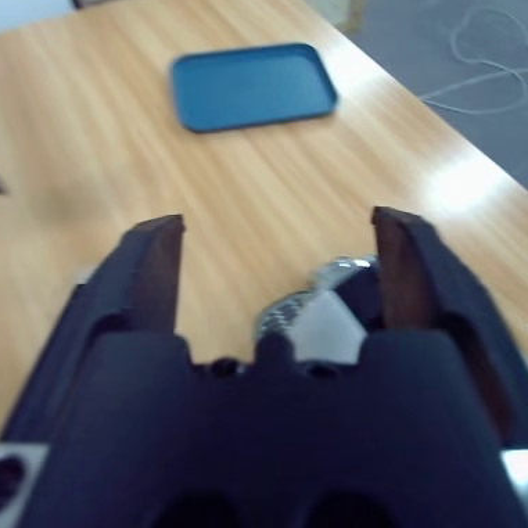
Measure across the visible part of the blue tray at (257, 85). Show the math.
True size ≈ 24.3 cm
Opposite edges: (175, 96), (329, 76)
Size in the image = √((329 - 175)² + (96 - 76)²) = 155 px
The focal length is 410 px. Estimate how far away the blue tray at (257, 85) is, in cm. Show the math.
Depth = focal length · true size / size in the image = 410 · 24.3 / 155 = 64.3 cm
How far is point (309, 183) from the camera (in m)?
0.539
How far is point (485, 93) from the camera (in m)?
1.845
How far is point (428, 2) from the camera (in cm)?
226.6
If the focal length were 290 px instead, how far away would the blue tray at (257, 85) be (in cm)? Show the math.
Depth = focal length · true size / size in the image = 290 · 24.3 / 155 = 45.5 cm
